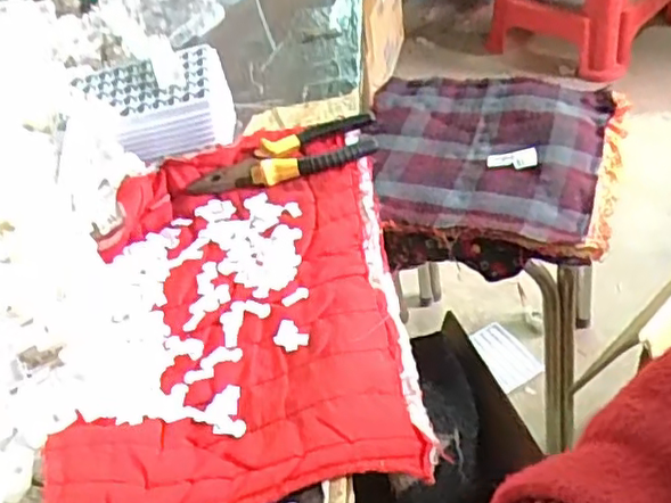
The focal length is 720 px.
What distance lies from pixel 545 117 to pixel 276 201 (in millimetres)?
506

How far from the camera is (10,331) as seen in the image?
0.45 m

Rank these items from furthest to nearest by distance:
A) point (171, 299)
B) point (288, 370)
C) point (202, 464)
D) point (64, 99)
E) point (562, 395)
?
1. point (562, 395)
2. point (64, 99)
3. point (171, 299)
4. point (288, 370)
5. point (202, 464)

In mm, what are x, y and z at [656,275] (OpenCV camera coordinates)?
(570, 43, 1273)

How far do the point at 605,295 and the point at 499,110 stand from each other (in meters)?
0.47

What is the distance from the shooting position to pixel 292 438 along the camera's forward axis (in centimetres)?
38.2

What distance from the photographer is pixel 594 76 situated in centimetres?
187.6

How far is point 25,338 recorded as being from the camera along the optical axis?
1.474ft

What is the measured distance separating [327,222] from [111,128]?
18.1 cm

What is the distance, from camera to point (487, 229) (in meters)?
0.80

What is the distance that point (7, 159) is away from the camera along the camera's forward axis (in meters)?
0.53

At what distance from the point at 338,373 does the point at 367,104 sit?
26.48 inches

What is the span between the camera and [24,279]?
0.47 metres

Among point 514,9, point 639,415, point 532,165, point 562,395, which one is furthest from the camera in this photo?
point 514,9

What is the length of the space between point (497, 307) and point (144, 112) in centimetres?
95.3

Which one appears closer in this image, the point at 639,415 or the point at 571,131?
the point at 639,415

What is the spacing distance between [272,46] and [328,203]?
10.65 inches

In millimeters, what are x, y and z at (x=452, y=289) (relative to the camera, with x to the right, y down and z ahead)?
(224, 73, 1370)

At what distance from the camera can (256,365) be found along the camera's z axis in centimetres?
42.3

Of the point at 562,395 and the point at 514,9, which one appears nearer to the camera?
the point at 562,395

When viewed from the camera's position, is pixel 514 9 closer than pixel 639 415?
No

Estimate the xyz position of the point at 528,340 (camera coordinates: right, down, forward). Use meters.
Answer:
(0.343, 0.159, 1.279)

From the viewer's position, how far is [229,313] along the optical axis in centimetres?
45.0
